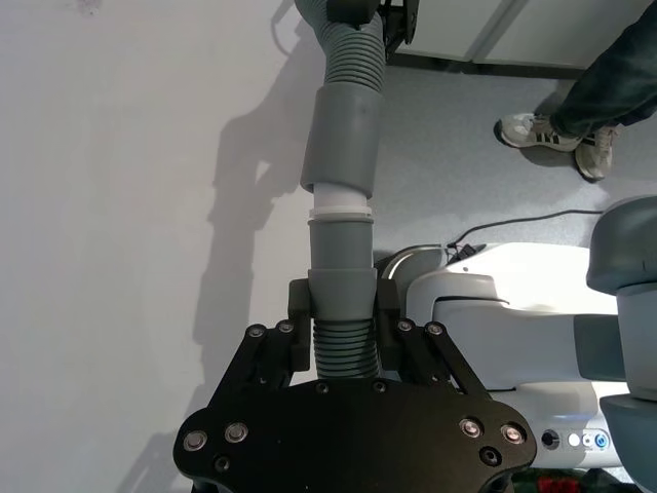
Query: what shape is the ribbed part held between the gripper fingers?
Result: It's cylindrical, with ridges running around it.
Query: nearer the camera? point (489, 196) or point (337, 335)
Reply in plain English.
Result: I'd say point (337, 335).
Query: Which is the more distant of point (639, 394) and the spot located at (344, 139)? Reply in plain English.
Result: Point (639, 394) lies farther out.
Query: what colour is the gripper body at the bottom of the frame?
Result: The gripper body is black.
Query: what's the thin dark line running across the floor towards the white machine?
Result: It looks like a cable lying on the floor.
